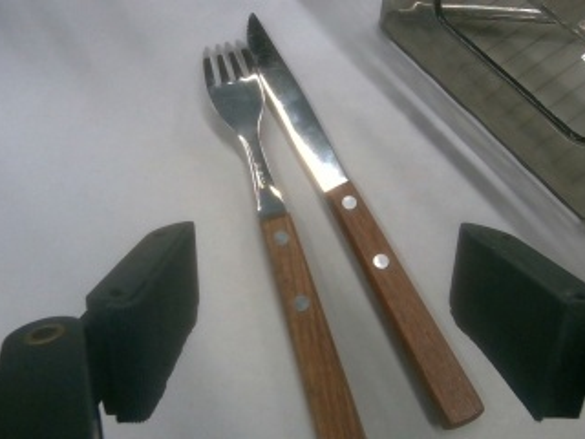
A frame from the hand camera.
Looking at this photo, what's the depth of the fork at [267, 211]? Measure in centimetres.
Approximately 16.6 cm.

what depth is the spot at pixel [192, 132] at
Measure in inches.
Approximately 7.4 in.

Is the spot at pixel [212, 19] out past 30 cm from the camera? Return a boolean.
False

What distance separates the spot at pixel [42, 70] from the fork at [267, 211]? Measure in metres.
Approximately 0.146 m.

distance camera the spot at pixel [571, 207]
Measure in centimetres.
Approximately 16.5 cm.

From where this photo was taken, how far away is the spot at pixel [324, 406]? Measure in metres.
Approximately 0.138 m.

